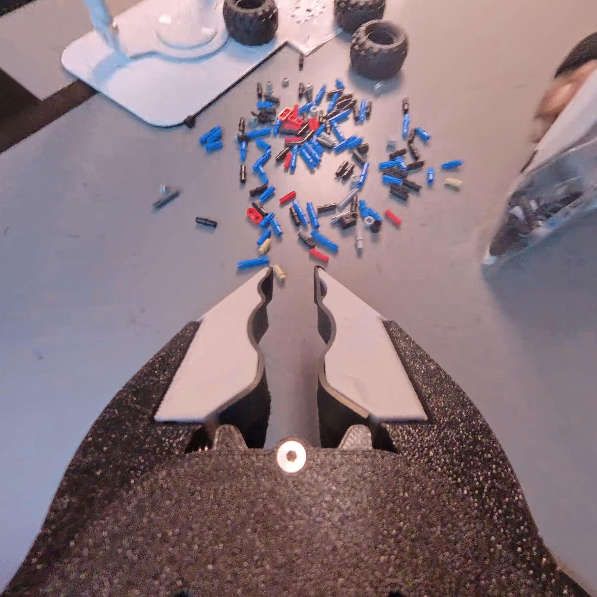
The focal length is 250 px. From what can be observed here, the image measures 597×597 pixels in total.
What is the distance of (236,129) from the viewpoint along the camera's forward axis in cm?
23.2

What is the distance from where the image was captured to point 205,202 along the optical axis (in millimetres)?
206

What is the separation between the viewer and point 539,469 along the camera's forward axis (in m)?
0.149

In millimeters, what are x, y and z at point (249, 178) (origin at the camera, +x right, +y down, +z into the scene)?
(-42, -104, 215)

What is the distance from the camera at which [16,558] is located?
0.132 m

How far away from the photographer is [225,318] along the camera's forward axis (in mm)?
97

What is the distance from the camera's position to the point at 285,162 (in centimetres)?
21.6

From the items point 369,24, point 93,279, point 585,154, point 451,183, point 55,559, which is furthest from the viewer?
point 369,24

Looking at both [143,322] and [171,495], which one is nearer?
[171,495]

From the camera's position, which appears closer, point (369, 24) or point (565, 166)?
point (565, 166)

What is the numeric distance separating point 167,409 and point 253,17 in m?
0.347

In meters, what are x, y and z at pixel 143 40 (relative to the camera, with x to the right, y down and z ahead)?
(-0.161, -0.267, 0.259)

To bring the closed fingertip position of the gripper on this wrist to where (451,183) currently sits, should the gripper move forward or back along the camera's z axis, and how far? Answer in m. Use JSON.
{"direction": "forward", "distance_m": 0.060}

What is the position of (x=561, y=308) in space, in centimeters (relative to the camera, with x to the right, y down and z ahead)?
(19.0, 0.7, 18.1)

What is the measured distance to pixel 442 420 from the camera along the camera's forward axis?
6.3cm

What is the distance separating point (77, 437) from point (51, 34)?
41.0 cm

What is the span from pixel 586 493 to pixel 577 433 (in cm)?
3.1

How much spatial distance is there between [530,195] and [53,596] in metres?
0.246

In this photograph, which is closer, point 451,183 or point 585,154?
point 585,154

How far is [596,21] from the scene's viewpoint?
0.290m

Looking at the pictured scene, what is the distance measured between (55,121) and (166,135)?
0.106 m

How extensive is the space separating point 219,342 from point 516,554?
0.082m

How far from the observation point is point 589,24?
28.9cm

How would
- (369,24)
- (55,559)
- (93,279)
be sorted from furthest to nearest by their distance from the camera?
(369,24), (93,279), (55,559)

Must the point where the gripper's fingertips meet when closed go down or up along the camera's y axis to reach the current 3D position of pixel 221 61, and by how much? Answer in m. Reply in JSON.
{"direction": "up", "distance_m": 0.228}

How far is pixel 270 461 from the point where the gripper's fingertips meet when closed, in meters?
0.112

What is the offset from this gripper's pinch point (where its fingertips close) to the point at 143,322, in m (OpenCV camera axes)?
(-0.108, 0.031, 0.021)
